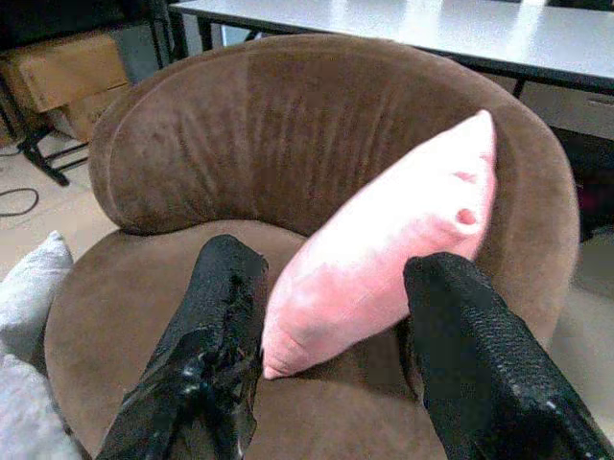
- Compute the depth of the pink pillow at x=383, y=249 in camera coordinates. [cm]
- 39 centimetres
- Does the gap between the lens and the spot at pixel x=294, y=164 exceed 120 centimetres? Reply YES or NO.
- NO
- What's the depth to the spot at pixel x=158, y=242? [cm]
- 80 centimetres
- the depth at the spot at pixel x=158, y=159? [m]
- 0.77 metres
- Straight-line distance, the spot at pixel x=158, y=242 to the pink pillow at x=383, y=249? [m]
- 0.56 metres
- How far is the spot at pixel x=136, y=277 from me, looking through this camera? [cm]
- 70 centimetres
